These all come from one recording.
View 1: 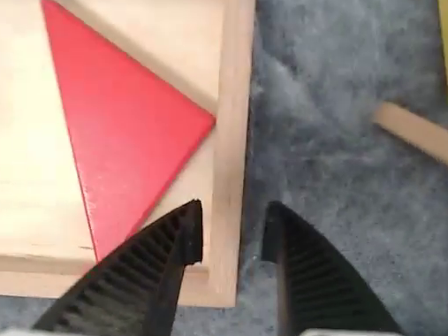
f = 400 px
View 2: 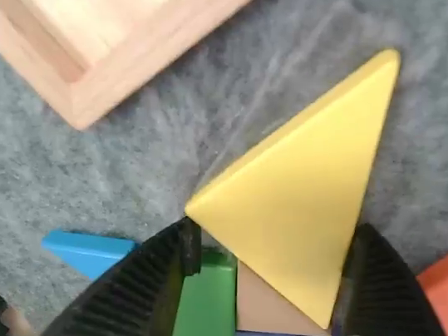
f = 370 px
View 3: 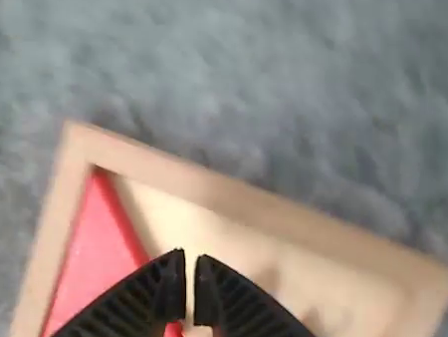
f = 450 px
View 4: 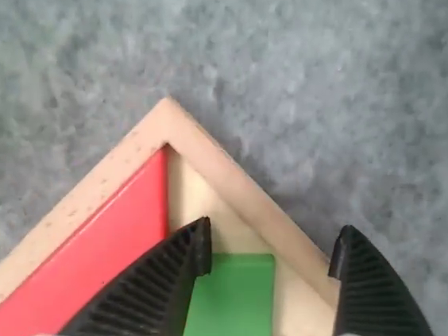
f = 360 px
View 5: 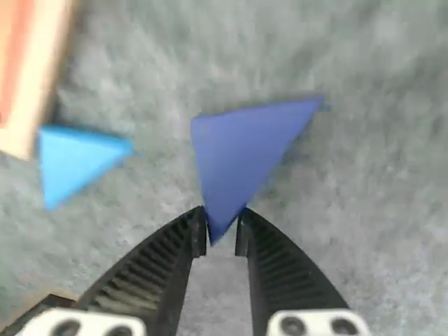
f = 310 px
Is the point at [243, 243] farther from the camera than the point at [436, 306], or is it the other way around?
The point at [436, 306].
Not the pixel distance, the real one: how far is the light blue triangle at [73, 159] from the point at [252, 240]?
3.0 inches.
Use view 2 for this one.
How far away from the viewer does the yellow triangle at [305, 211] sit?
4.2 inches.
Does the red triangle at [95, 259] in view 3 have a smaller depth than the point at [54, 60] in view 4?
No.
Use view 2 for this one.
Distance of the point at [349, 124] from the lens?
3.5 inches.
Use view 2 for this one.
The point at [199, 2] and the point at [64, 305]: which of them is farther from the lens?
The point at [64, 305].
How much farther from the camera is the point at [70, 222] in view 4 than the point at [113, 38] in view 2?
0.9 inches.
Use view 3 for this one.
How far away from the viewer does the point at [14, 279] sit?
6.0 inches.
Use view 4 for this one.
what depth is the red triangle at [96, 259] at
4.6 inches.
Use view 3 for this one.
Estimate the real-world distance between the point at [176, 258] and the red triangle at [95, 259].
1.3 inches.
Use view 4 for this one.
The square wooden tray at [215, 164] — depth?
4.5 inches.
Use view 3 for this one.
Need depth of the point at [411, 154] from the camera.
5.4 inches.
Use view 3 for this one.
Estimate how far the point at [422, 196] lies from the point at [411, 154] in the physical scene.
0.5 inches.
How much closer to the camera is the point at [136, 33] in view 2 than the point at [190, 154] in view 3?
2.2 inches.
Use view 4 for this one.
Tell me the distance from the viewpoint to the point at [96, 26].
4.4 inches.
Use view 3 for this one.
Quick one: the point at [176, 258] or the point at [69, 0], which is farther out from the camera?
The point at [69, 0].
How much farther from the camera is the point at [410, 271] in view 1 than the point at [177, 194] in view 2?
1.3 inches.
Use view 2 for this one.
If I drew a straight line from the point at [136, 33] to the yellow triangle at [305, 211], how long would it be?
2.5 inches.
